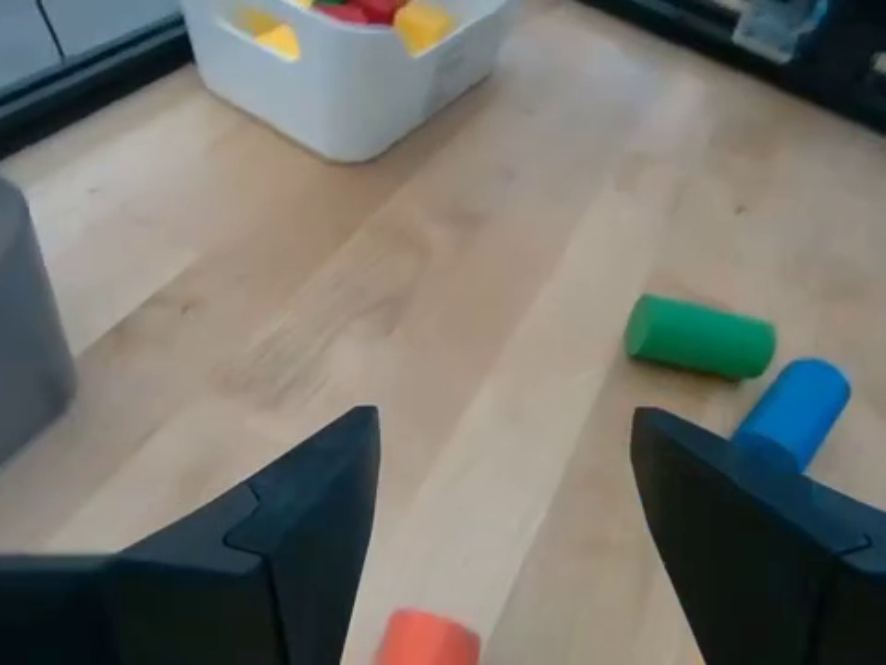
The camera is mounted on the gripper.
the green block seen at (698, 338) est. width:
2.9cm
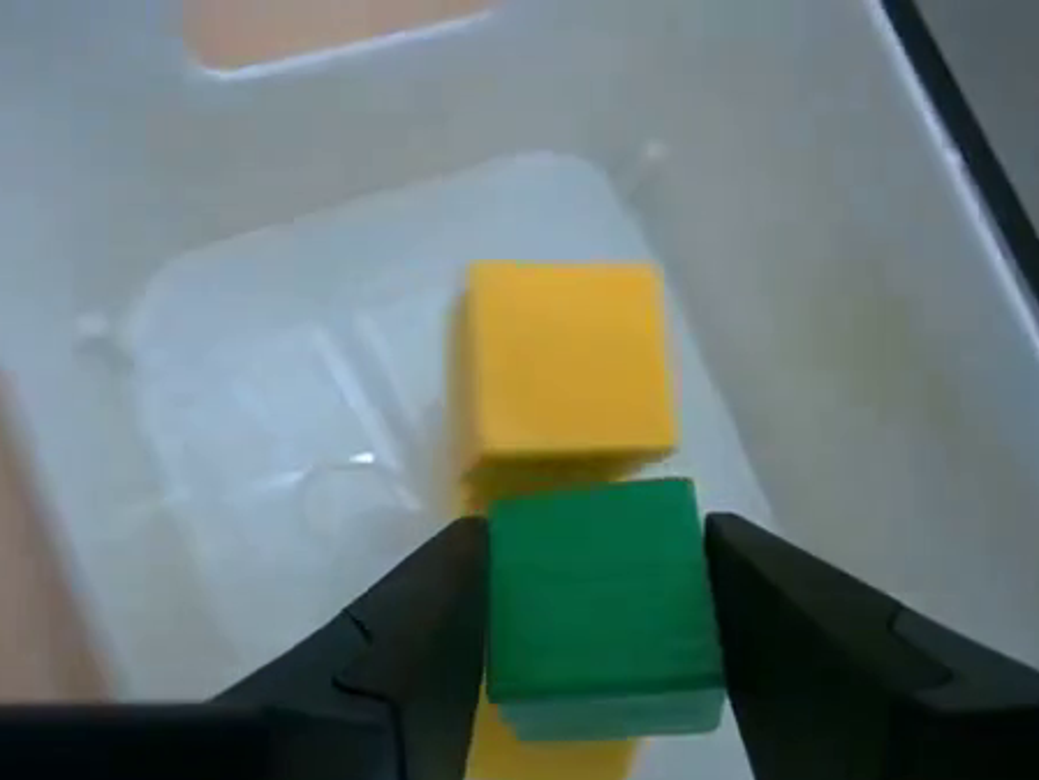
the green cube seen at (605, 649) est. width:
2.8cm
